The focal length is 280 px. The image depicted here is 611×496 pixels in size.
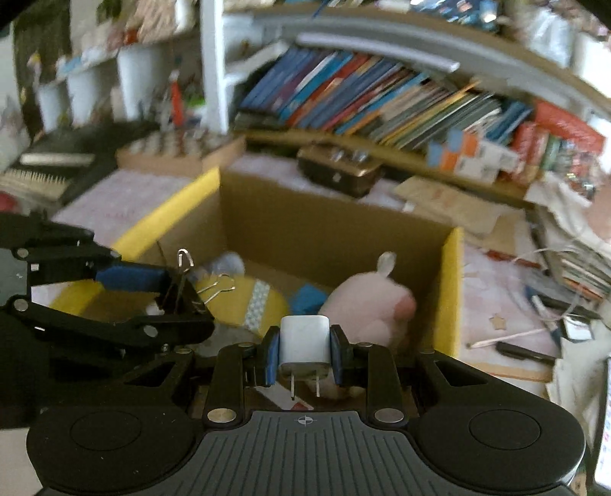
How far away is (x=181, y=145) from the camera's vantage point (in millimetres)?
509

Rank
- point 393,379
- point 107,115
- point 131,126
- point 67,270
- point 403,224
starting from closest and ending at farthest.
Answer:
point 393,379
point 67,270
point 403,224
point 131,126
point 107,115

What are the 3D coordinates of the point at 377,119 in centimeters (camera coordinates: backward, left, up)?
(-53.2, -14.7, 30.3)

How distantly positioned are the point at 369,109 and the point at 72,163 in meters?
0.776

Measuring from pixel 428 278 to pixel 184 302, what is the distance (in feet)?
0.664

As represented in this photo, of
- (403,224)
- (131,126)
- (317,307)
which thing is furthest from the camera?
(131,126)

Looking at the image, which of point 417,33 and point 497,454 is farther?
point 417,33

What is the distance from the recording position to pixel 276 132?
1.889ft

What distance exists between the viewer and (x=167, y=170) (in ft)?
1.632

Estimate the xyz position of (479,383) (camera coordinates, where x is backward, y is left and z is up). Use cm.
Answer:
(-6.4, -4.8, -3.3)

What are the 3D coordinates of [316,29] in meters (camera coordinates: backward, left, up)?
(-0.516, -0.023, 0.564)

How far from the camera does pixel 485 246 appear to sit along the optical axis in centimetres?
37.6

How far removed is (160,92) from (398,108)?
0.727 m

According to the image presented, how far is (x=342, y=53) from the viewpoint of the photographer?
18.01 inches

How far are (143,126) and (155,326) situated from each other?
73.0 centimetres

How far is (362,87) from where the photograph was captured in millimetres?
492

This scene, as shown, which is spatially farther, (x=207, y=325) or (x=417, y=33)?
(x=417, y=33)

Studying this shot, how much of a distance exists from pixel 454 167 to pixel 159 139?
638 millimetres

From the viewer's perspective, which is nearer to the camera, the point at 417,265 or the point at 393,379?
the point at 393,379

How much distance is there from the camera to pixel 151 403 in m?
0.054

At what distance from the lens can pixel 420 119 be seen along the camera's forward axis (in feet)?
1.614

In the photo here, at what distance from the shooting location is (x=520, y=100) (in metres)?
0.403

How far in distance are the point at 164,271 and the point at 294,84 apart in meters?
0.543
